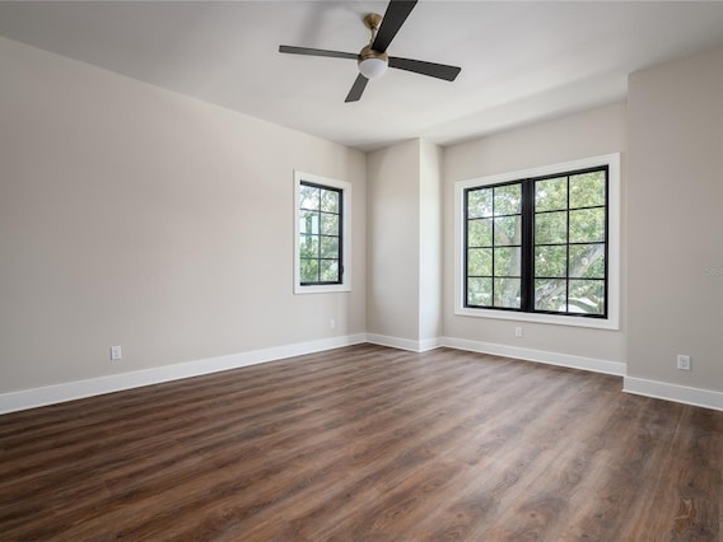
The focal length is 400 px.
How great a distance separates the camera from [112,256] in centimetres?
352

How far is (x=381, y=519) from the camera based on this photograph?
5.93 ft

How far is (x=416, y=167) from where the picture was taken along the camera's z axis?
17.9 ft

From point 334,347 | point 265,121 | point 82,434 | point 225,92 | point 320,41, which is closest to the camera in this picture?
point 82,434

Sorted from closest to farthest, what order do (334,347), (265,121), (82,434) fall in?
(82,434) → (265,121) → (334,347)

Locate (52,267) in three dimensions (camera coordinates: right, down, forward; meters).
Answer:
(-2.56, -0.03, 3.19)

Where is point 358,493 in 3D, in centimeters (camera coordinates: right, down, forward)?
(-2, 112, 201)

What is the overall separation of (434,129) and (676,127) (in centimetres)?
242

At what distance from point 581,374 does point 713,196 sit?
2027 mm

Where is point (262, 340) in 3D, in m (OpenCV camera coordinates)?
(-1.19, 0.83, 4.74)

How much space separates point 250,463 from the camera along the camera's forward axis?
7.53ft

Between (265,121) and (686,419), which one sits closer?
(686,419)

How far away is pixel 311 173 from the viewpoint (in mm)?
5303

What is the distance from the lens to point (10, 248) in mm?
3003

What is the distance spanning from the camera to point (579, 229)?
469 cm

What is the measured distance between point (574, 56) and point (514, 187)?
1.99 meters

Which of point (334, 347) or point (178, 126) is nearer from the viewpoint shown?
point (178, 126)

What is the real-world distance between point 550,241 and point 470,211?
3.83ft

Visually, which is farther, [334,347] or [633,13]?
[334,347]

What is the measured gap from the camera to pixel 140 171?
370 centimetres

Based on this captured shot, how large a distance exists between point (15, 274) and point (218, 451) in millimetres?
2214

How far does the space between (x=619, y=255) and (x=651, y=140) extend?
1.22 metres

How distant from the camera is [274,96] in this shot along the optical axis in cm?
404
